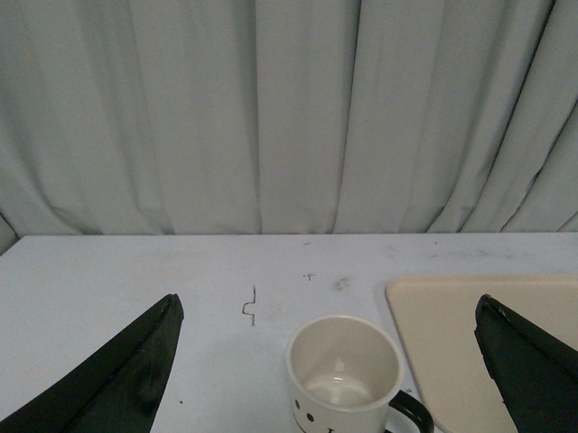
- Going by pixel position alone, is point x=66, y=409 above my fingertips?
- no
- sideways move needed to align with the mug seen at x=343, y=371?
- right: 4.9 cm
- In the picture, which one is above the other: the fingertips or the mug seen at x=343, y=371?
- the fingertips
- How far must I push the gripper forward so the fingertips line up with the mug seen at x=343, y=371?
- 17.0 cm
